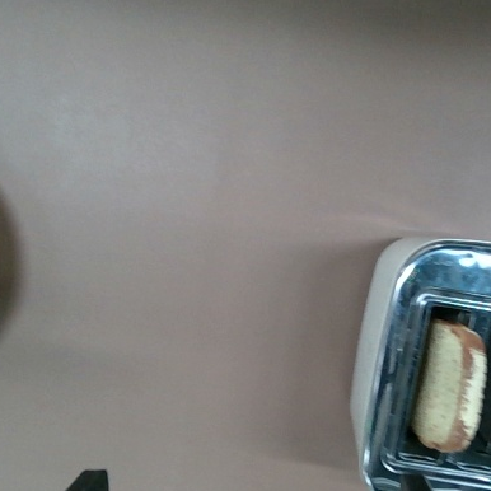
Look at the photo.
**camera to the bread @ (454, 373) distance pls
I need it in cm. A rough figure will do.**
Approximately 39 cm.

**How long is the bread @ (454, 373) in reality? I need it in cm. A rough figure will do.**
close to 10 cm

